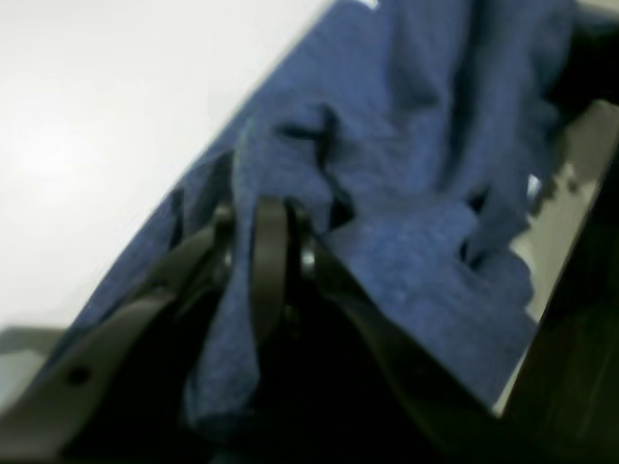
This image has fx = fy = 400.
(1) depth check: the surface at [90, 61] beyond the surface at [456, 121]? Reply YES or NO.
Solution: NO
(2) depth check: the surface at [535, 219] beyond the surface at [144, 2]? Reply YES or NO.
Solution: YES
(3) distance camera the surface at [96, 290]
[inches] Leave out the unit.
Solution: 5
(4) Measure how far the surface at [96, 125] and the surface at [144, 2] are from each other. [inches] Leave out the unit.
Solution: 2
